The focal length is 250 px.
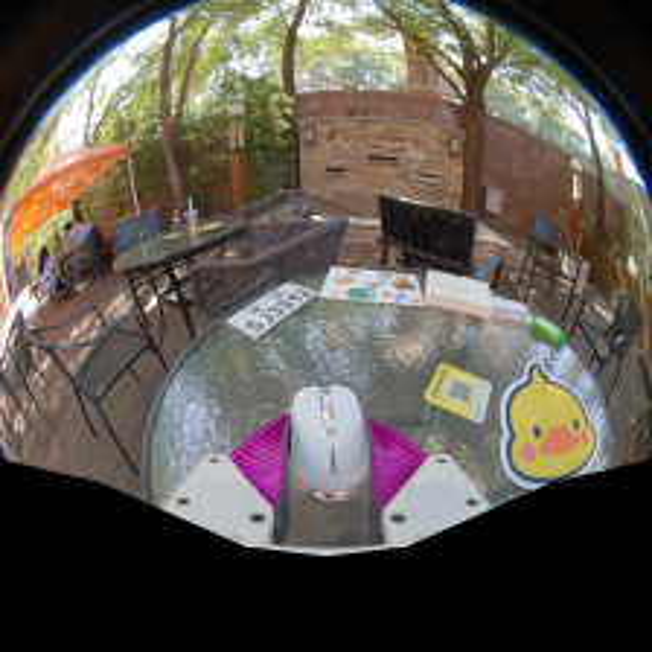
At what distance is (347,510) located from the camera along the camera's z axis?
7.42 inches

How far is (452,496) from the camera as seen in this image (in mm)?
67

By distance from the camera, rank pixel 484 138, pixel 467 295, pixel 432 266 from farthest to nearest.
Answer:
pixel 484 138 → pixel 432 266 → pixel 467 295

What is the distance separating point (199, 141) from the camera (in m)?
2.740

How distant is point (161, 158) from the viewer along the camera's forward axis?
2906mm

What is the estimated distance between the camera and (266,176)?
121.39 inches

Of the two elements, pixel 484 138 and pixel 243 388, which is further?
pixel 484 138

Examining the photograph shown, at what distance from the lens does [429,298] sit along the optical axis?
476 mm

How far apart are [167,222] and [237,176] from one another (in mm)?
1941

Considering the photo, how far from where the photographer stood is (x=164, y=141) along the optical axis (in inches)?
97.14

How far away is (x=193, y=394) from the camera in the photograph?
0.998ft

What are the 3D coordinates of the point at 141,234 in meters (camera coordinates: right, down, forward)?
(-1.614, -0.792, 1.663)

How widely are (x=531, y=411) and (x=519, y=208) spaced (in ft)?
15.846

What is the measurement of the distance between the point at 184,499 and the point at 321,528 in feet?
0.560

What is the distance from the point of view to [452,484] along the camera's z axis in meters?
0.073

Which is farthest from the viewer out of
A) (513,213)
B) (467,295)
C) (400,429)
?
(513,213)

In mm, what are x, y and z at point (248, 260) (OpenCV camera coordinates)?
(-239, -199, 744)

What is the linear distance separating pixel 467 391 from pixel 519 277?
2.895m

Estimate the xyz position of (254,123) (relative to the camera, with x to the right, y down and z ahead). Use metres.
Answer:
(-1.012, -2.843, 2.617)

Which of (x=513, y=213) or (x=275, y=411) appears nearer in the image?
(x=275, y=411)

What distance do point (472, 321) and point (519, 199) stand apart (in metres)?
4.671

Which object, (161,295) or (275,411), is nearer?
(275,411)

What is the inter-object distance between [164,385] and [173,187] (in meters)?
4.293
